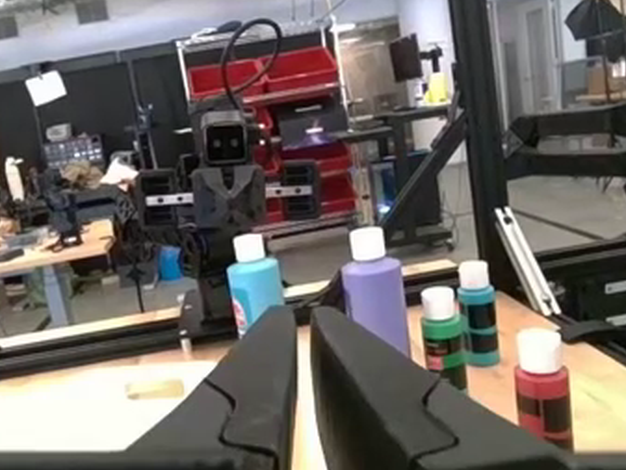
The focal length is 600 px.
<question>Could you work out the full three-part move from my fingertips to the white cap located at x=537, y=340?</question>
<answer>To get to the white cap located at x=537, y=340: 18.2 cm right, 14.8 cm down and 25.5 cm forward.</answer>
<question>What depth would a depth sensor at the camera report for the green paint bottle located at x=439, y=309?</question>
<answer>Depth: 51.8 cm.</answer>
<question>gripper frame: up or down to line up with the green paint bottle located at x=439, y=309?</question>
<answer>For pointing at the green paint bottle located at x=439, y=309, the required vertical shift in the gripper's frame is down.</answer>
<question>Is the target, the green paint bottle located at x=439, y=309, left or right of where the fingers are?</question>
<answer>Pretty sure it's right.</answer>
